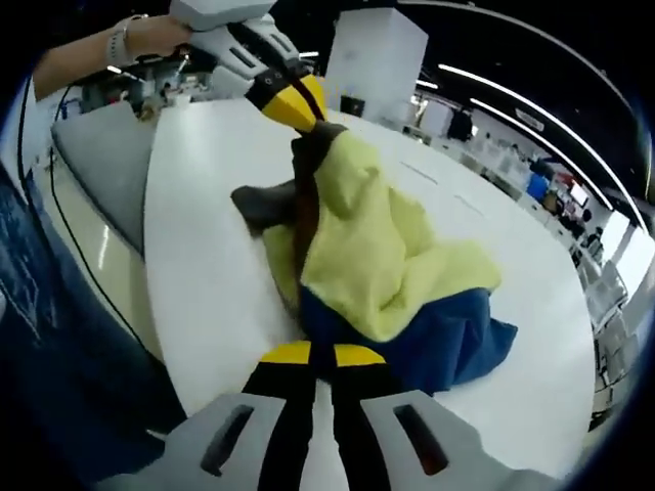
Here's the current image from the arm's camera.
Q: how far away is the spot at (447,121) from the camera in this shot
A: 6.3 feet
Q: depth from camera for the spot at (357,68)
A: 7.4 feet
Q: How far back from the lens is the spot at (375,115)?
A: 8.3 feet
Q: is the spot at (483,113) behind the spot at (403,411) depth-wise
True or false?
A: True
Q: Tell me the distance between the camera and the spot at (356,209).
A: 0.4 feet
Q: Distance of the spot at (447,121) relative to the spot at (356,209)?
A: 8.8 feet
